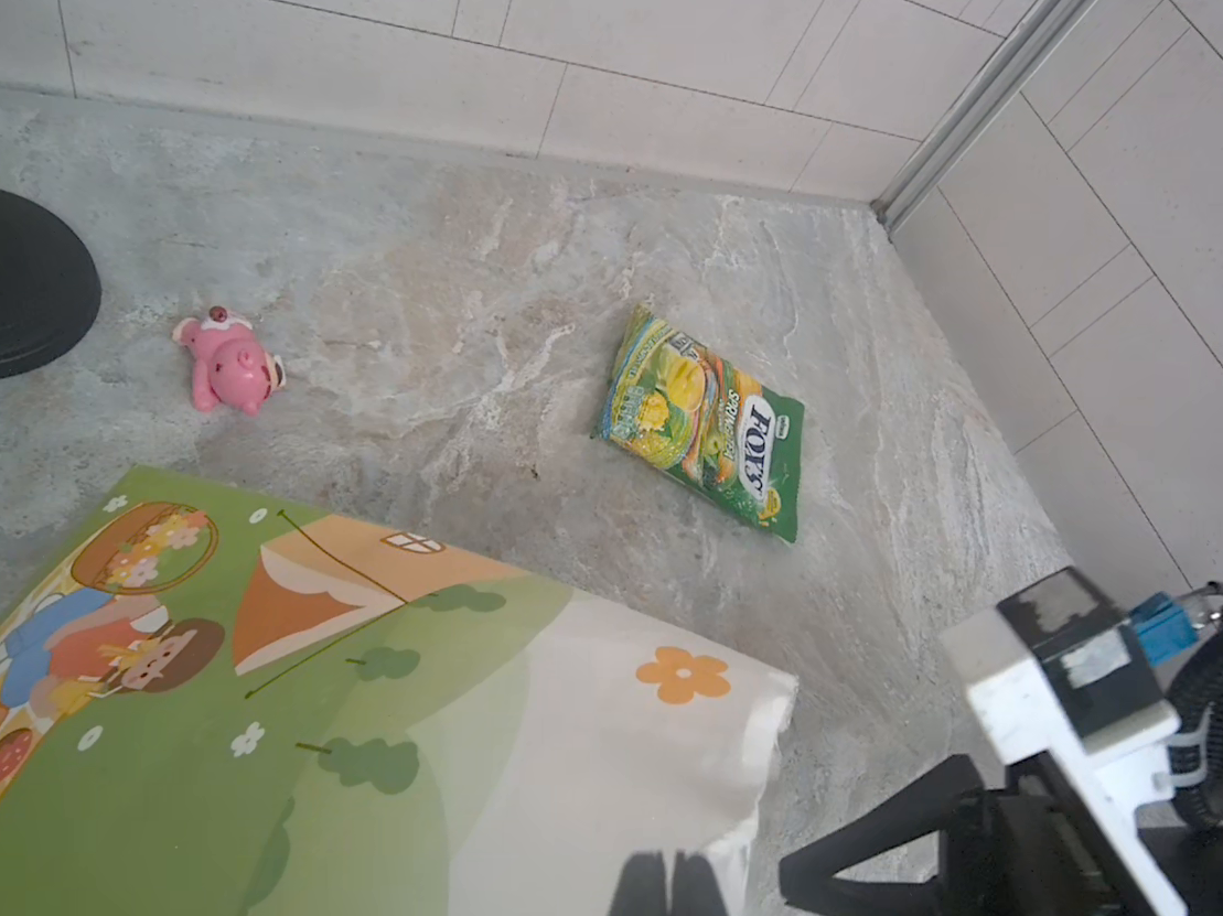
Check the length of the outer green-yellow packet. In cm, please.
around 16.6 cm
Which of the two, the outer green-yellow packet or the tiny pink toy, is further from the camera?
The more distant is the outer green-yellow packet.
